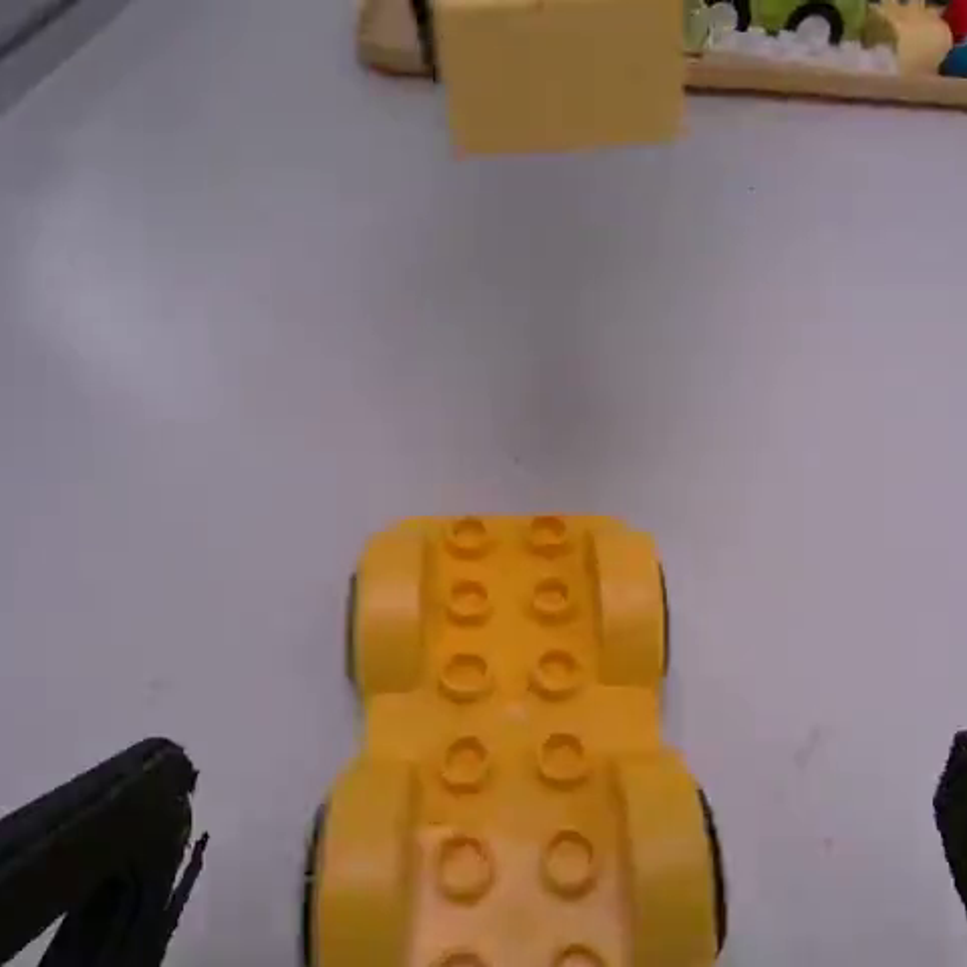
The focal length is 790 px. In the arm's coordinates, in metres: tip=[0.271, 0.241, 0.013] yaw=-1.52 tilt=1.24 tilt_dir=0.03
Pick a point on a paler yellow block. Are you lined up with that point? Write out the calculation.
Paler yellow block: pixel (542, 75)
Where the gripper would land if it went straight down: (558, 874)
Error right in the picture: about -0.007 m
Error up in the picture: about 0.066 m
Picture right, in the arm's axes = (cos(yaw), sin(yaw)) = (cos(-1.52), sin(-1.52)) = (0.051, -0.999)
Picture up, in the arm's axes = (-sin(yaw), cos(yaw)) = (0.999, 0.051)
Move = error right * picture right + error up * picture up = -0.007 * (0.051, -0.999) + 0.066 * (0.999, 0.051) = (0.066, 0.010) m
New position = tip + move = (0.271, 0.241) + (0.066, 0.010) = (0.337, 0.251) m
Distance to move = sqrt(0.066^2 + 0.010^2) = 0.067 m
Lined up (within 0.02 m)? 0.067 >= 0.02, so no
